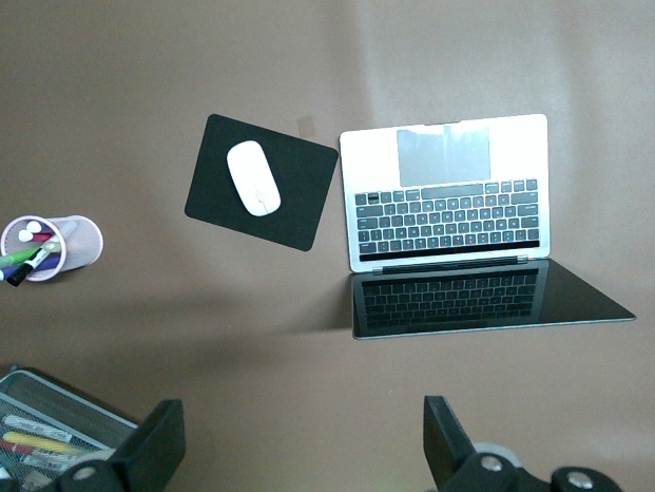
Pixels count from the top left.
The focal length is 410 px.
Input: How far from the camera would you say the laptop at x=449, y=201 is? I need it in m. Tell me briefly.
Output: The laptop at x=449, y=201 is at a depth of 0.612 metres.
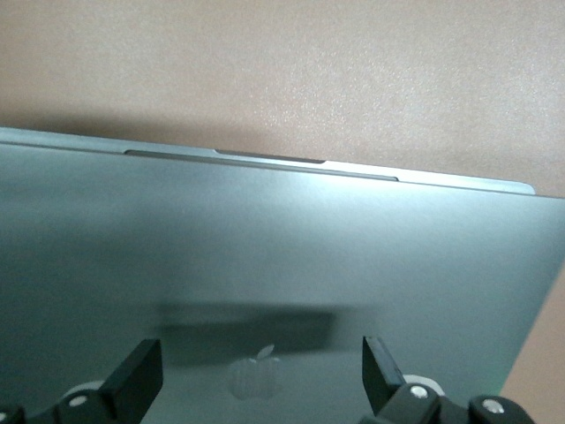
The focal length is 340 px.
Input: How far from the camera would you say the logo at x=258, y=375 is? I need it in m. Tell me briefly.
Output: The logo at x=258, y=375 is at a depth of 0.185 metres.
